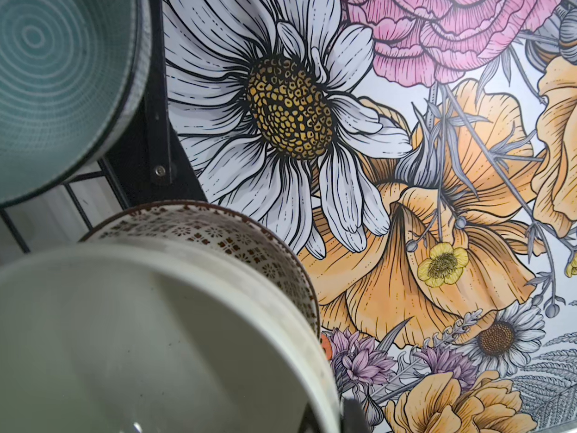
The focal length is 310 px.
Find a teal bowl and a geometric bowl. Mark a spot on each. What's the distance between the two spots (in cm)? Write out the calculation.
Teal bowl: pixel (17, 65), depth ≈ 11.6 cm
Geometric bowl: pixel (205, 228), depth ≈ 12.8 cm
Offset in the image plane ≈ 8.7 cm
Depth offset = 12.8 - 11.6 = 1.2 cm
Distance = √(offset in the image plane² + depth offset²) = √(8.7² + 1.2²) = 8.8 cm
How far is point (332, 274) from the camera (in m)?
0.39
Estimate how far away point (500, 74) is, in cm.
32.9
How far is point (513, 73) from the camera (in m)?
0.33
